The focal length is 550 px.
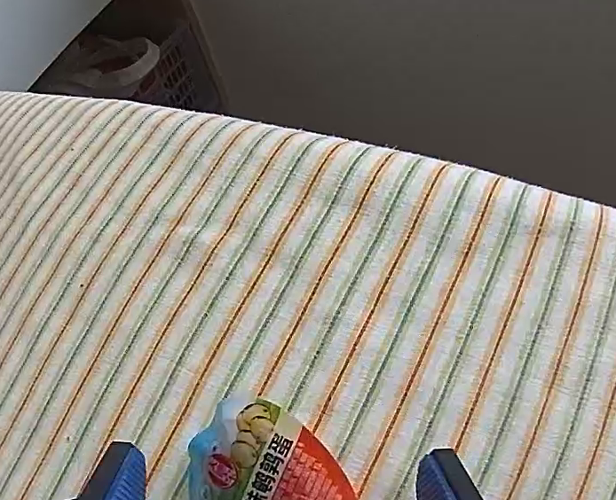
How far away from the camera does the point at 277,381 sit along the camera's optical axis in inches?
5.95

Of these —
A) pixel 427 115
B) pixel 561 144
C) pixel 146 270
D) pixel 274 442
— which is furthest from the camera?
pixel 427 115

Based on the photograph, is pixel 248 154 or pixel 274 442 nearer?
pixel 274 442

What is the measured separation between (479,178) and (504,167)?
0.586 metres

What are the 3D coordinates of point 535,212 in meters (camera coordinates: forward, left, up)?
(0.164, -0.073, 0.013)

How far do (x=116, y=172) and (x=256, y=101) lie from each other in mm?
658

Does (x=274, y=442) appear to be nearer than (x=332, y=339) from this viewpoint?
Yes

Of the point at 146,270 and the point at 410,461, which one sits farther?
the point at 146,270

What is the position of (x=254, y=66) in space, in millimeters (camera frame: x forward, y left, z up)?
(767, 75, 271)

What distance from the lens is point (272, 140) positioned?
19.7cm

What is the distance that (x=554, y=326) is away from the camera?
14.5cm

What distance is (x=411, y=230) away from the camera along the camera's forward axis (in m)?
0.168

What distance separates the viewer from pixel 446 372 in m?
0.144

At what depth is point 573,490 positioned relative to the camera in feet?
0.396

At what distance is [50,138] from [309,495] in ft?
0.634

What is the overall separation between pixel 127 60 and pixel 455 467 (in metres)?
0.695

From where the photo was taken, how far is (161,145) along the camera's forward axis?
0.682ft

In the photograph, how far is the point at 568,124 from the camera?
0.599m

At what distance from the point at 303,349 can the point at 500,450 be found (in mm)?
62

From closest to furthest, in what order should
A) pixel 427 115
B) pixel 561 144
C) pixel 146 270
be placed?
pixel 146 270, pixel 561 144, pixel 427 115

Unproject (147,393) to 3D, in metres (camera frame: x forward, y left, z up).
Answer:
(0.155, 0.048, -0.043)

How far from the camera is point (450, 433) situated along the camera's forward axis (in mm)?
135
